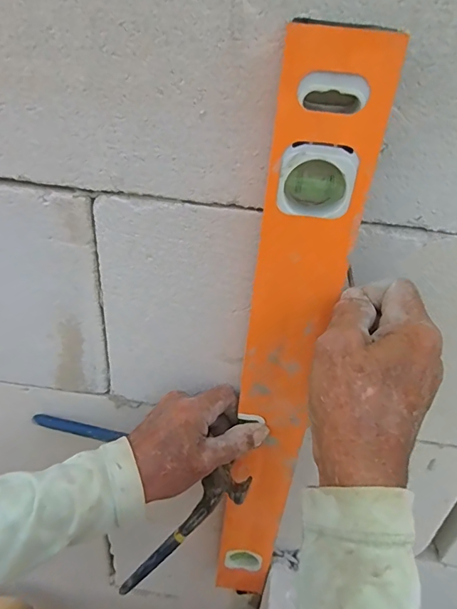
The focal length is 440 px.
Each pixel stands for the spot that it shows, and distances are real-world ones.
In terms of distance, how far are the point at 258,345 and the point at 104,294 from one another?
127mm

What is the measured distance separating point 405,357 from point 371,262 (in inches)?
3.90

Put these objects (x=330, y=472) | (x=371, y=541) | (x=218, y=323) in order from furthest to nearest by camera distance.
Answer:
(x=218, y=323) → (x=330, y=472) → (x=371, y=541)

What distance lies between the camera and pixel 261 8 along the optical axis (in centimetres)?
22.5

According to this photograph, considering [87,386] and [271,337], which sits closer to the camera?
[271,337]

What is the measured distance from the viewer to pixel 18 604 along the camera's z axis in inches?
25.39

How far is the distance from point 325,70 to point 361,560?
22.6cm

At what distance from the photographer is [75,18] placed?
0.238 m

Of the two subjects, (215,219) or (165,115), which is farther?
(215,219)

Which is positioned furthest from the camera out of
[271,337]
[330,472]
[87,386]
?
[87,386]

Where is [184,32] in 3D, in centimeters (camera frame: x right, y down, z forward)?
(-2.4, -14.7, 23.6)

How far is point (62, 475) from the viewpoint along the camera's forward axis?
0.317 m

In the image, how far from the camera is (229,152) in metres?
0.269

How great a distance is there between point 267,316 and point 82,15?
205 mm

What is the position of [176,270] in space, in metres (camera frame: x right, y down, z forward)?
(-0.038, -0.025, 0.322)

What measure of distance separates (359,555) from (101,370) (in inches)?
10.61

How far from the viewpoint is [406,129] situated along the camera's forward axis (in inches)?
9.85

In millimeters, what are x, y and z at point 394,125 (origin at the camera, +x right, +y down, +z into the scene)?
(95, -102, 250)

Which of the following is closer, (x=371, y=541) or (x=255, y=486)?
(x=371, y=541)

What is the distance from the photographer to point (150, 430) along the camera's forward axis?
0.340m

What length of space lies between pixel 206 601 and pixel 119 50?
0.697 meters

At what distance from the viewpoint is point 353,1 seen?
21.8 centimetres

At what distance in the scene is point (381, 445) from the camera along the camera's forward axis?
0.676ft
